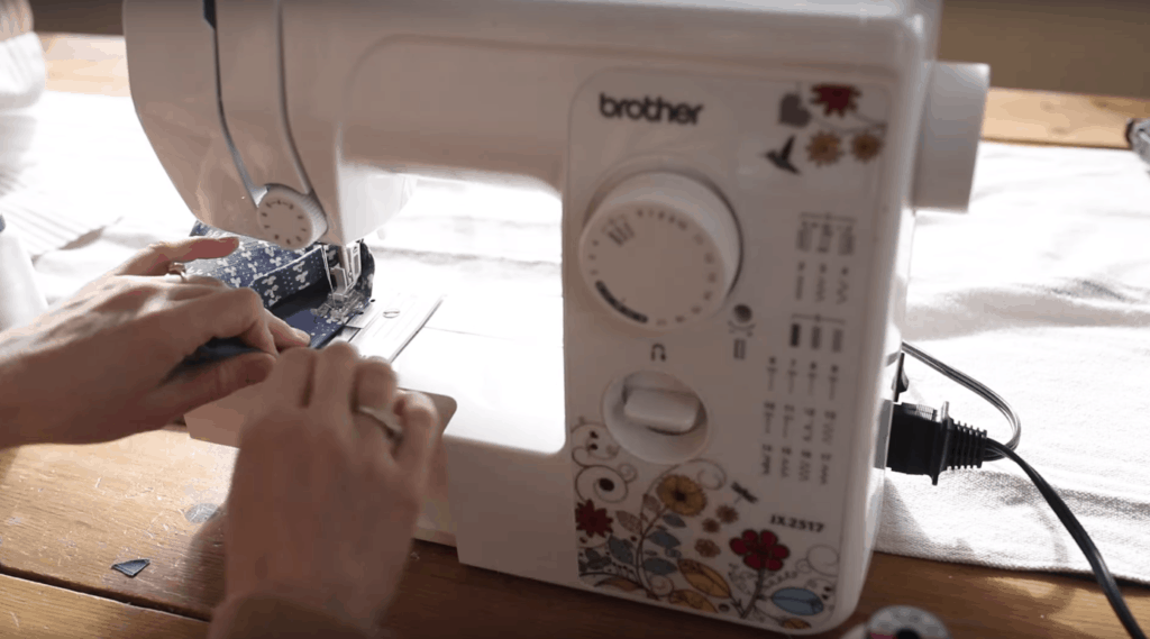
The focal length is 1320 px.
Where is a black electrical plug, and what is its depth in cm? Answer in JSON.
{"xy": [931, 441], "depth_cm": 56.2}
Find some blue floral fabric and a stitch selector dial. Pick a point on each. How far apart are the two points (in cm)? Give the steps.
Blue floral fabric: pixel (283, 286), depth ≈ 61.2 cm
Stitch selector dial: pixel (660, 252), depth ≈ 46.4 cm
Gap in the image plane ≈ 16.6 cm
Depth gap = 61.2 - 46.4 = 14.8 cm
Distance = sqrt(gap in the image plane^2 + depth gap^2) = sqrt(16.6^2 + 14.8^2) = 22.2 cm
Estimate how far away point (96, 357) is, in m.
0.537
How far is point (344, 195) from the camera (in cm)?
53.1
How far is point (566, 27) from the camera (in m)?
0.465
